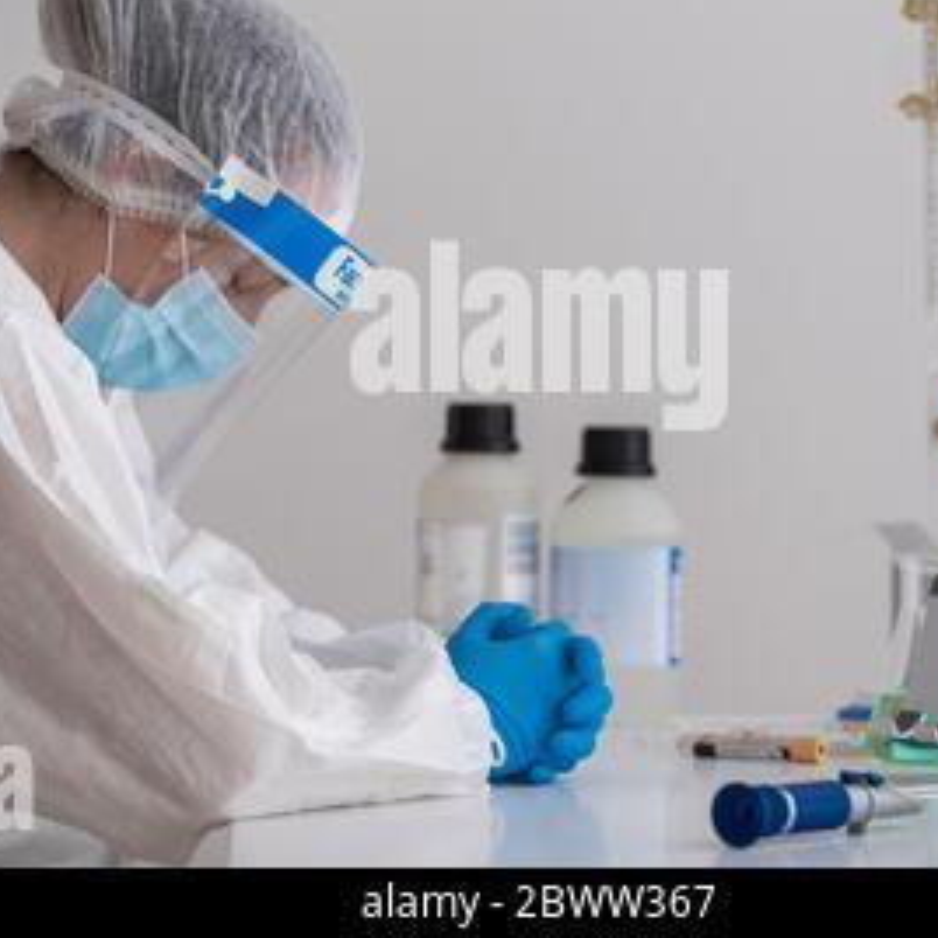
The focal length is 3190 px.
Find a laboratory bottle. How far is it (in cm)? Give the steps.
Pixel: (621, 572)
Edge pixels: (600, 428), (645, 726)
Apparent size = √((645 − 600)² + (726 − 428)²) = 301 px
Physical size ≈ 21.1 cm
Distance = focal length × physical size / apparent size = 3190 × 21.1 / 301 = 223.6 cm
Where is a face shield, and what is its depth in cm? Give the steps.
Pixel: (187, 267)
Edge pixels: (82, 78), (257, 404)
Apparent size = √((257 − 82)² + (404 − 78)²) = 370 px
Physical size ≈ 24.1 cm
Distance = focal length × physical size / apparent size = 3190 × 24.1 / 370 = 207.8 cm
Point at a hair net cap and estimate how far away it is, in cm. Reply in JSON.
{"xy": [176, 78], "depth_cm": 208.0}
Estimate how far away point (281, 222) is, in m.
2.037
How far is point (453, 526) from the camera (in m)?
2.319
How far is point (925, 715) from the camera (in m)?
1.989
